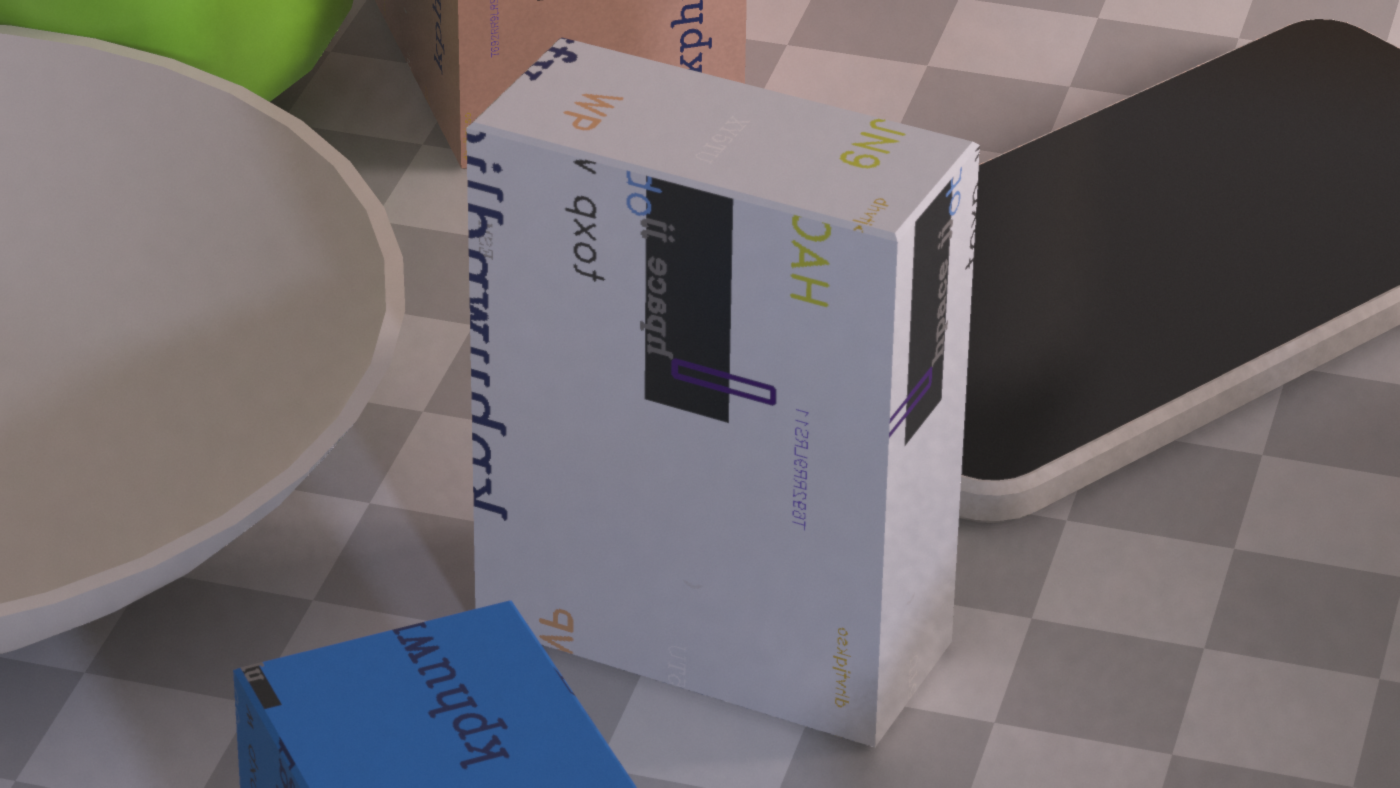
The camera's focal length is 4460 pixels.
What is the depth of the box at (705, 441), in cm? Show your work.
Actual size ~ 9.4 cm
Edges: (691, 690), (726, 79)
Size in the image = sqrt((726 - 691)**2 + (690 - 79)**2) = 612 px
Distance from the camera = focal length * actual size / size in the image = 4460 * 9.4 / 612 = 68.5 cm
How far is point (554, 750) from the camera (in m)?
0.600
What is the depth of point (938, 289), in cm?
63.5
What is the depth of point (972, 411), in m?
0.723
